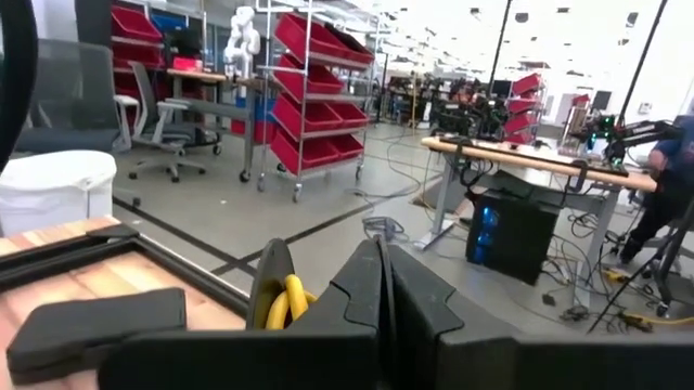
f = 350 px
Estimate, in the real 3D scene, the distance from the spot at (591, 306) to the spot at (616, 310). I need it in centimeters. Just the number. 13.7
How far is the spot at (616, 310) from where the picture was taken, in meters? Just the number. 1.985
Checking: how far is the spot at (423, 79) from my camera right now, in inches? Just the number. 212.0
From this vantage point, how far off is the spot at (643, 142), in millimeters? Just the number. 2023
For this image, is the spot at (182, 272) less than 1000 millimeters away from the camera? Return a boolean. true
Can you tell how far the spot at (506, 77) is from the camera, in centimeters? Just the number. 481.7
